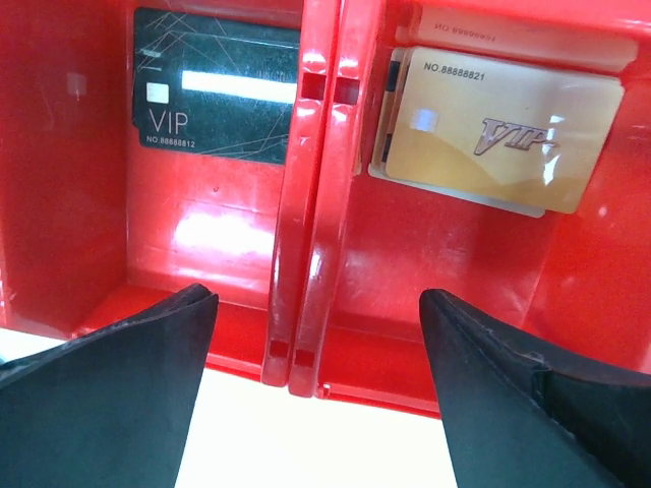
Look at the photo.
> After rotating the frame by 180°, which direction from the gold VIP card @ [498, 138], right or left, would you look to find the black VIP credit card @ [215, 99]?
right
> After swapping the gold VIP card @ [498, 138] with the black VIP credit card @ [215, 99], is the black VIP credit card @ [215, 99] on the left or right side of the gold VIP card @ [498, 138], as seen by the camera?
right
